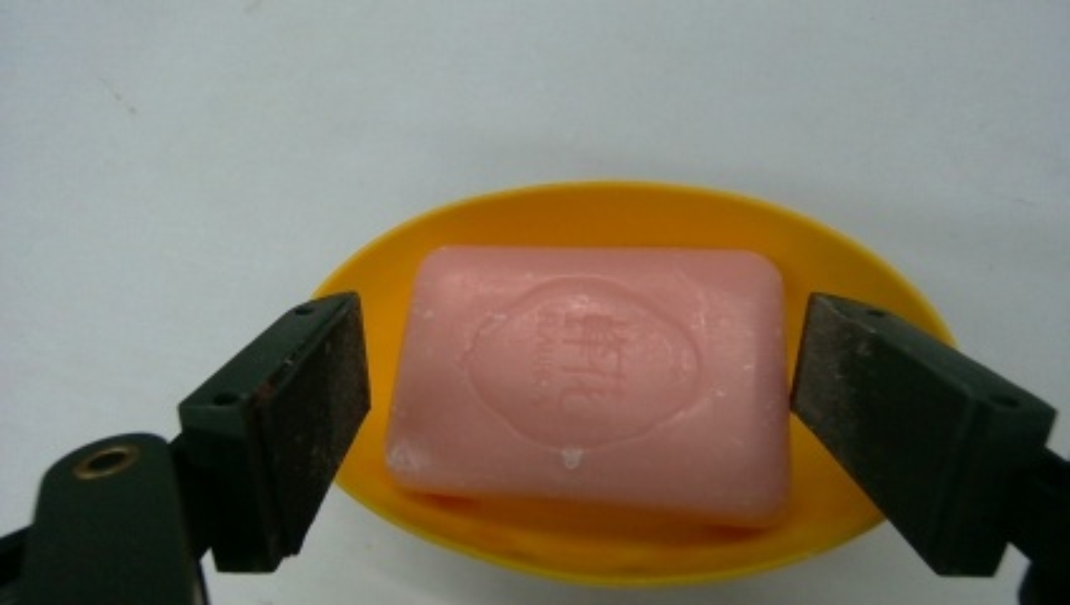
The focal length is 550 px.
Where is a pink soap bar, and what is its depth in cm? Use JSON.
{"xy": [591, 384], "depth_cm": 10.3}
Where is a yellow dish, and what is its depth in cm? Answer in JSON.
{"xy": [581, 543], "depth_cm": 10.2}
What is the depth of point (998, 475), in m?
0.063
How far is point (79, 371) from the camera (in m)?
0.199
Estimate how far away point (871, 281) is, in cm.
8.7
